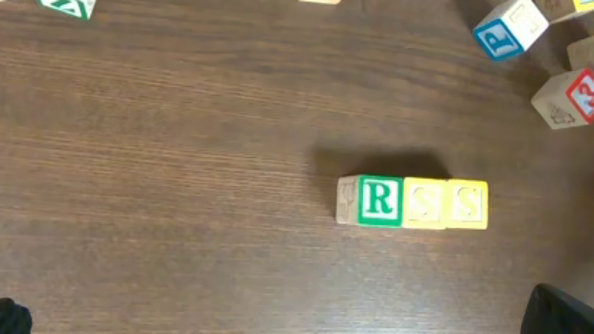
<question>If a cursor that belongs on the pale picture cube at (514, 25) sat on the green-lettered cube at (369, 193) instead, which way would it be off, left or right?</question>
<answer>left</answer>
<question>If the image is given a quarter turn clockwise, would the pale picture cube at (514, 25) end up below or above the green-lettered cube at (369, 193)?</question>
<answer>below</answer>
